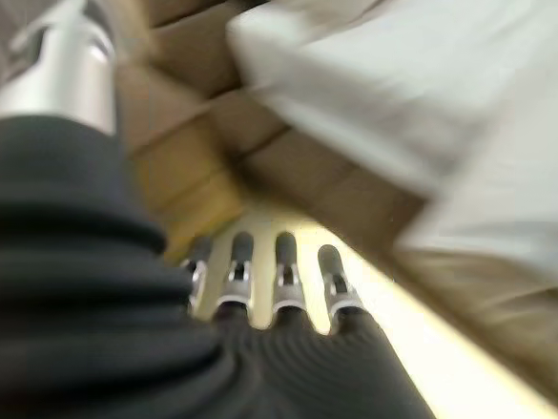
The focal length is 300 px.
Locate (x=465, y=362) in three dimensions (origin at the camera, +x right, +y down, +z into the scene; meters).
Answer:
(0.295, 0.242, 0.544)

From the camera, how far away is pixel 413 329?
57.4 cm

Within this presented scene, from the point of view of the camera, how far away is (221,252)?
27.53 inches

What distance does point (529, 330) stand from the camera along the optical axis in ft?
1.286

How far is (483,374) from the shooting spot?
1.749 ft

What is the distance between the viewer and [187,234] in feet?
2.086

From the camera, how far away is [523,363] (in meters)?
0.421

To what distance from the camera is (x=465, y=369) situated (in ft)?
1.775

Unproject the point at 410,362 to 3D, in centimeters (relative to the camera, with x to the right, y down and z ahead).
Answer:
(22.0, 25.6, 56.5)

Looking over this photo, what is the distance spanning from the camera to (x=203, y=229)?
0.664 meters

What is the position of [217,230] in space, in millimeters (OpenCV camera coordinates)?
(-143, 48, 700)

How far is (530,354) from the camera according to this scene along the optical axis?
0.405 meters
